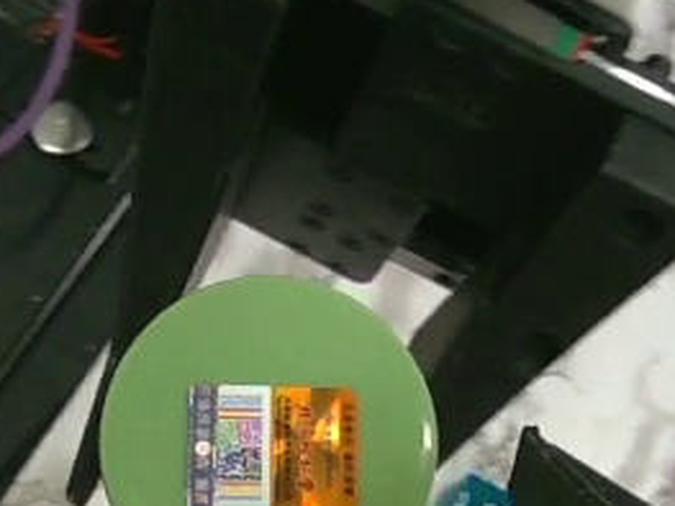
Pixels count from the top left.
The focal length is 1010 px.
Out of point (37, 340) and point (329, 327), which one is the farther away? point (37, 340)
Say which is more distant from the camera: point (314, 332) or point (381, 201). point (381, 201)
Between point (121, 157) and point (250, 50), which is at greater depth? point (121, 157)
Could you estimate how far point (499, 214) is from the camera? approximately 8 inches
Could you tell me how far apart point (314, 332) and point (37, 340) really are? approximately 15 inches
